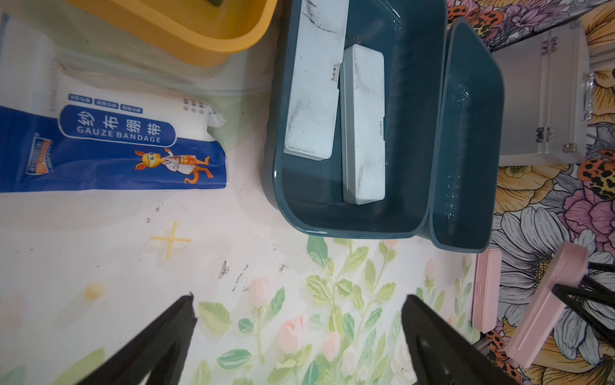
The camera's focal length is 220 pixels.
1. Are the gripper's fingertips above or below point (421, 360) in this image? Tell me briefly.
In the image, the gripper's fingertips are above point (421, 360).
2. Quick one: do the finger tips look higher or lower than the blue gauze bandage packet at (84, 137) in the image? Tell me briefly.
In the image, the finger tips appear lower than the blue gauze bandage packet at (84, 137).
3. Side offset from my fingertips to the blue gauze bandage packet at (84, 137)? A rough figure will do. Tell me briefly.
Something like 0.14 metres left.
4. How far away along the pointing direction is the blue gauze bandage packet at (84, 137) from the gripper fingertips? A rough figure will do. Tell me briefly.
0.08 metres forward.
